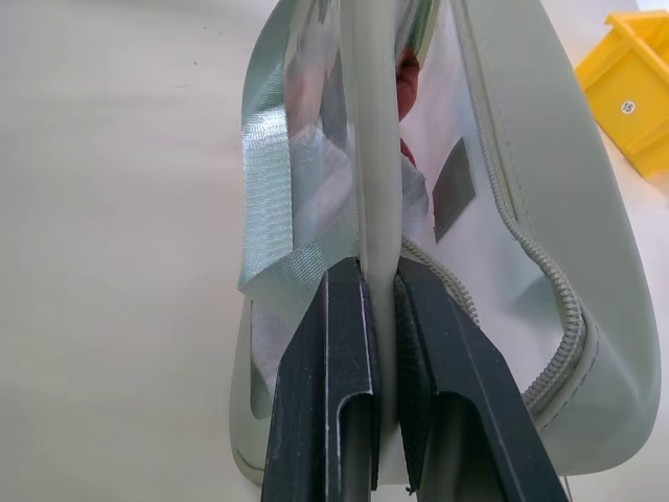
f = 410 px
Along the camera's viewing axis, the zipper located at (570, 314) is 0.083 m out.
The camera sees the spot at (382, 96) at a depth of 0.082 m.
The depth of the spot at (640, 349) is 0.089 m.
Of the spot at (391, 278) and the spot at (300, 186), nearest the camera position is the spot at (391, 278).
